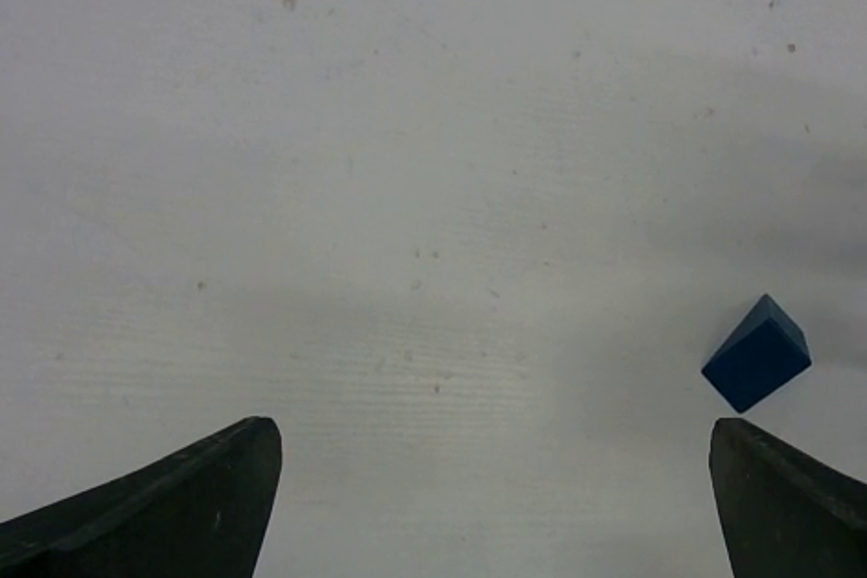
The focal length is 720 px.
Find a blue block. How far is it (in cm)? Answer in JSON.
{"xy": [762, 354], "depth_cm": 32.6}
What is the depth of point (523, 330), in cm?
31.7
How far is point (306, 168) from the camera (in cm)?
30.1
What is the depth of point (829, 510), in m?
0.090
